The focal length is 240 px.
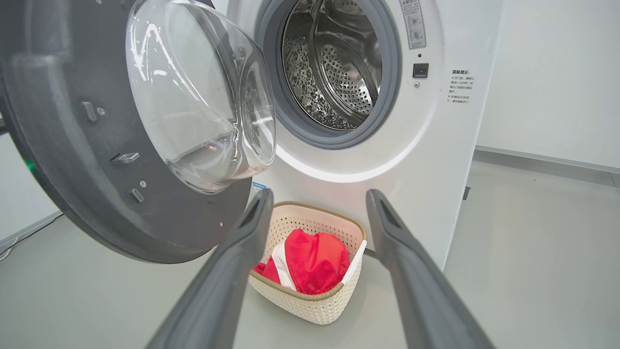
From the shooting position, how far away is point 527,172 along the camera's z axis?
31.08 inches

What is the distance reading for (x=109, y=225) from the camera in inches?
7.48

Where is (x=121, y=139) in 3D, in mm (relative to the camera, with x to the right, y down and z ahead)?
(-153, -27, 194)

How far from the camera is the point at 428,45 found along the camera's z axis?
31.3 cm

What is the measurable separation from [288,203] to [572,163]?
90.9 centimetres

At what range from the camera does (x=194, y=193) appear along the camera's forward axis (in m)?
0.272

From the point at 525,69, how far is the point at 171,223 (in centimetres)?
94.1

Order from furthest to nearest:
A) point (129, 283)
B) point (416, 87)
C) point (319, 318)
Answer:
point (129, 283)
point (319, 318)
point (416, 87)

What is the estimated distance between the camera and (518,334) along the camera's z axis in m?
0.402

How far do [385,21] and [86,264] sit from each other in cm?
99.0

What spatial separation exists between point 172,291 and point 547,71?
116.7 cm

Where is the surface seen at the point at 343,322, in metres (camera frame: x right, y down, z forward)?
(0.072, 0.301, 0.469)

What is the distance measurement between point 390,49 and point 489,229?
55.8 centimetres

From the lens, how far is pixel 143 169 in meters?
0.212

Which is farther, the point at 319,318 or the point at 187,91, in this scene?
the point at 319,318

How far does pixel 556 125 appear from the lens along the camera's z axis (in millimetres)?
683

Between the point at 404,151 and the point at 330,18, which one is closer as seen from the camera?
the point at 404,151

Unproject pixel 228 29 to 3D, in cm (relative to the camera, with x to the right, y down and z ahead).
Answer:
(-9.6, -17.4, 28.9)

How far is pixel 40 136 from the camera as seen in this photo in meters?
0.148

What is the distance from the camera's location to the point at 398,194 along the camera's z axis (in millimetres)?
443

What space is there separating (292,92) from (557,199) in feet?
2.697

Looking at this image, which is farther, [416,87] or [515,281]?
[515,281]

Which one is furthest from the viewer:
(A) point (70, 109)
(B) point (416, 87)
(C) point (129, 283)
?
(C) point (129, 283)
